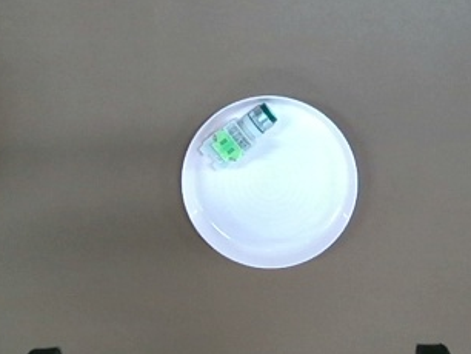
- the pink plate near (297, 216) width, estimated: 186 mm
